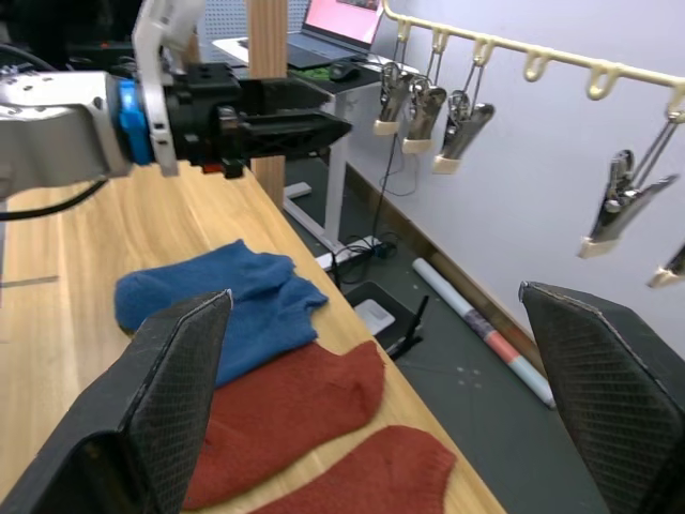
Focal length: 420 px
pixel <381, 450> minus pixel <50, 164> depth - 0.064 metres
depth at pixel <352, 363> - 0.357 metres
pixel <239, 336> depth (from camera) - 0.361 metres
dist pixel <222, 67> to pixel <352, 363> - 0.247 metres
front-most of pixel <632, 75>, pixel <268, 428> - pixel <632, 75>
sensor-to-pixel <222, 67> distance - 0.269 metres
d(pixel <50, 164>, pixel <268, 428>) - 0.219 metres
